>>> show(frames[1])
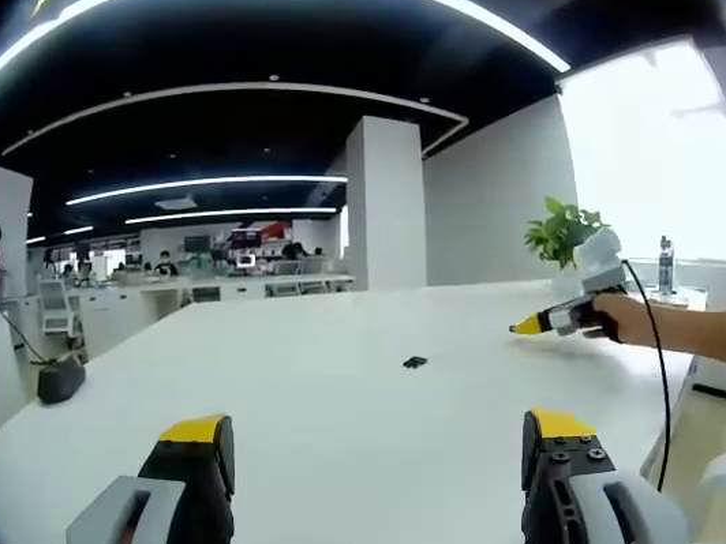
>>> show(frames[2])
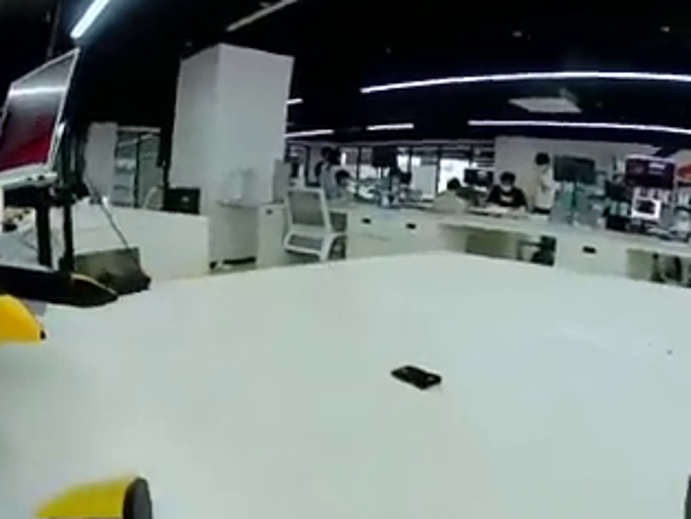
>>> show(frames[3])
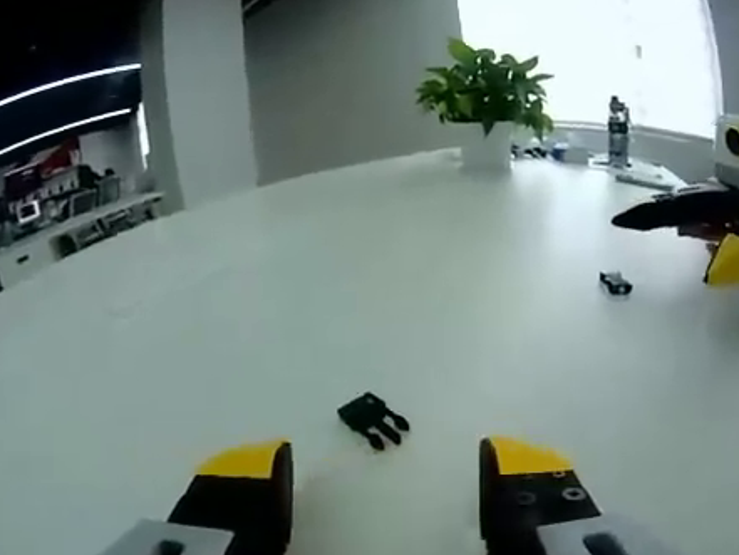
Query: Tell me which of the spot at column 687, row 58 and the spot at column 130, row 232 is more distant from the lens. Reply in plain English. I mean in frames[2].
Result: Of the spot at column 687, row 58 and the spot at column 130, row 232, the camera is farther from the spot at column 687, row 58.
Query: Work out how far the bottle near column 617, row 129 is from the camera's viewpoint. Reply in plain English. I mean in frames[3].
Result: The estimated depth of the bottle near column 617, row 129 from the camera is 0.91m.
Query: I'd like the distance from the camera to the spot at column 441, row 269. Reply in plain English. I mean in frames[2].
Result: The spot at column 441, row 269 sits 1.06m from the camera.
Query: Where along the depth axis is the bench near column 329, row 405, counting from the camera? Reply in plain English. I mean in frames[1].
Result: From where the picture was taken, the bench near column 329, row 405 is about 0.25m away.
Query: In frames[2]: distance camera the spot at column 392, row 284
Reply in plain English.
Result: The spot at column 392, row 284 lies at roughly 0.84m from the camera.
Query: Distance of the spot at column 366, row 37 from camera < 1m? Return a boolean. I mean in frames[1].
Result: false
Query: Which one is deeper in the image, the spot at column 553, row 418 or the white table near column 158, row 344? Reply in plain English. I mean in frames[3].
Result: Of the white table near column 158, row 344 and the spot at column 553, row 418, the camera is farther from the white table near column 158, row 344.
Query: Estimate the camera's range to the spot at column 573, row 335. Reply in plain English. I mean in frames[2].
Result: Measured from the camera, the spot at column 573, row 335 is 0.54m away.
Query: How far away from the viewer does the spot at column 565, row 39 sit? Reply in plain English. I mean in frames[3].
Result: The scene depth at the spot at column 565, row 39 is 1.66m.
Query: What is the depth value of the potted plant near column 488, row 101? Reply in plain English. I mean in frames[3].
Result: Seen from the camera, the potted plant near column 488, row 101 lies at a depth of 0.78m.
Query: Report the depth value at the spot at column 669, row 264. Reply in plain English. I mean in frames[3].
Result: The estimated depth of the spot at column 669, row 264 from the camera is 0.25m.
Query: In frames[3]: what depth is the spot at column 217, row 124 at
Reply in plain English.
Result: The scene depth at the spot at column 217, row 124 is 2.91m.
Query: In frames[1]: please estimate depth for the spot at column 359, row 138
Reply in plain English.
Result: The distance between the lens and the spot at column 359, row 138 is 3.62m.
